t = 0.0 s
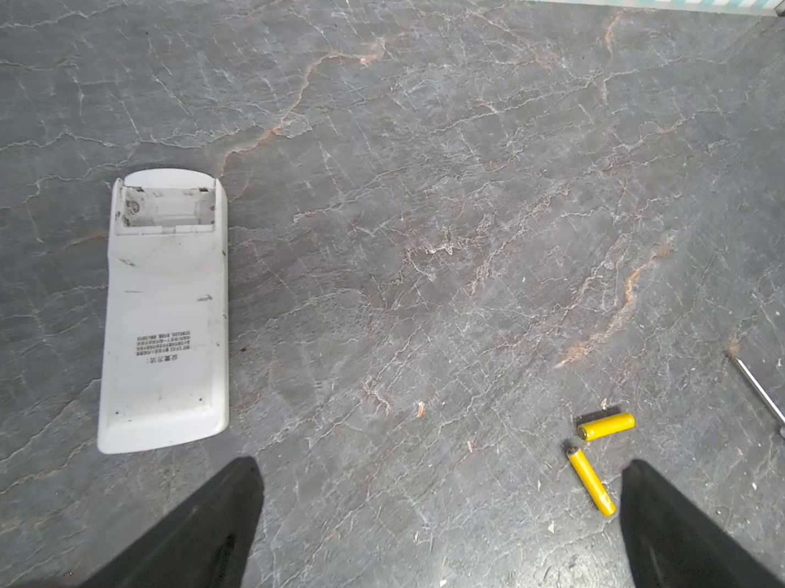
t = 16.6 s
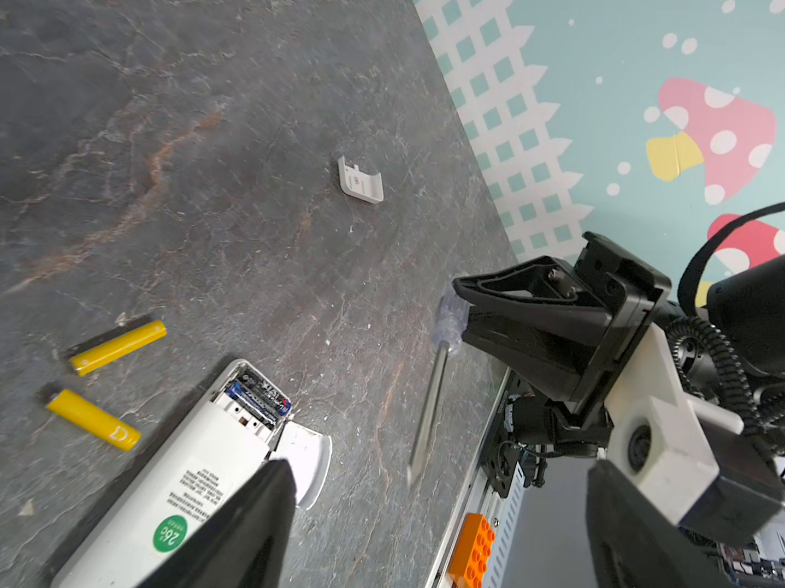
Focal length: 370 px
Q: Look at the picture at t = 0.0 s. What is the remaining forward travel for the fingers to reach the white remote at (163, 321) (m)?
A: ~0.106 metres
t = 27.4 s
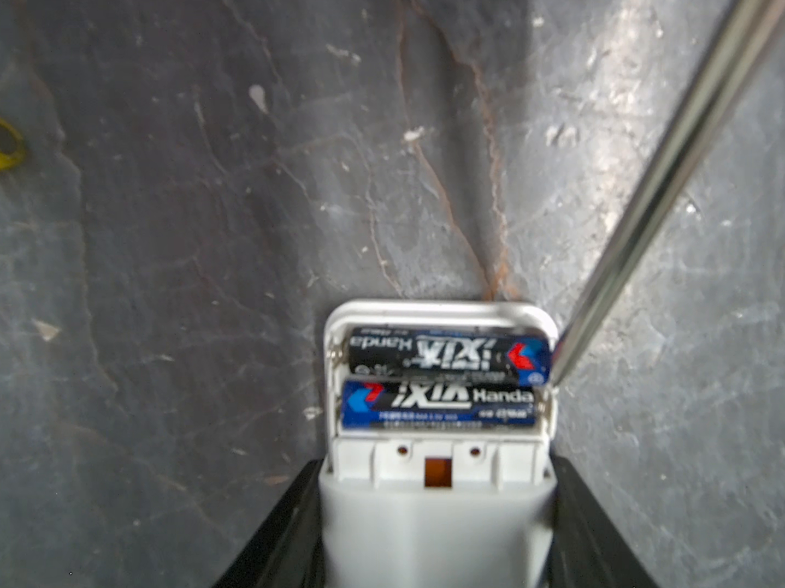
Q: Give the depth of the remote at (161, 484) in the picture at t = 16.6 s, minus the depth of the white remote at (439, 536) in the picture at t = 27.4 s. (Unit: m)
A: 0.119 metres
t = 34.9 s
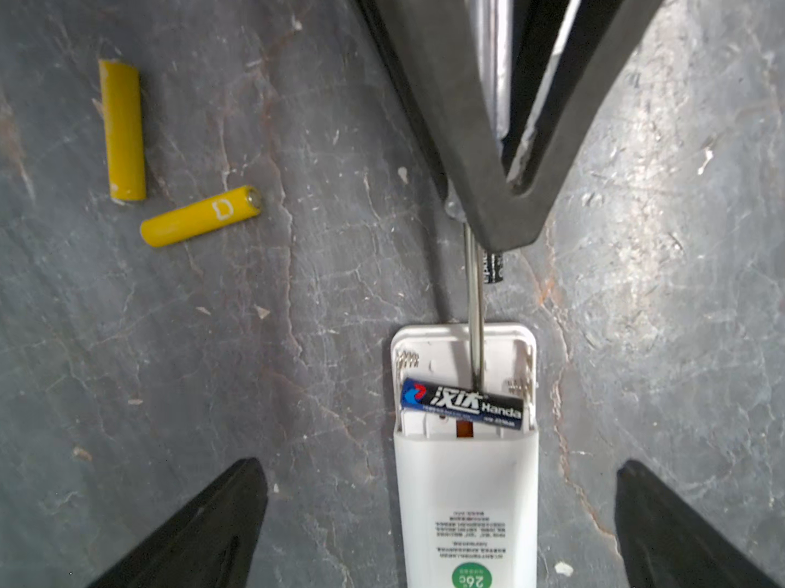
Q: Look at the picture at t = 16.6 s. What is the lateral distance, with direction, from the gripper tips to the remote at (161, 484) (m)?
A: Left: 0.147 metres
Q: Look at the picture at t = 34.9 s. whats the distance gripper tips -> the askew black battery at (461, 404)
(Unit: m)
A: ~0.037 metres
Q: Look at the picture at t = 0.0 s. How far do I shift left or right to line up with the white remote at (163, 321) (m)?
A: Left: 0.144 metres
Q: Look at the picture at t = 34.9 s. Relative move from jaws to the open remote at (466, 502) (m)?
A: Right: 0.013 metres; down: 0.045 metres; forward: 0.025 metres
